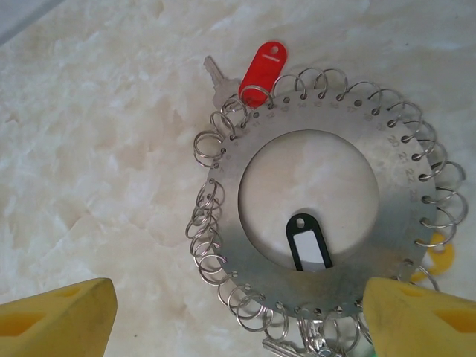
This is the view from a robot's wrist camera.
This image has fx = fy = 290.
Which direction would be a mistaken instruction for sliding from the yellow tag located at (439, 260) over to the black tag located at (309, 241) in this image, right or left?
Right.
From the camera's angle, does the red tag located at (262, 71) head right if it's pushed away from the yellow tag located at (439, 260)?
No.
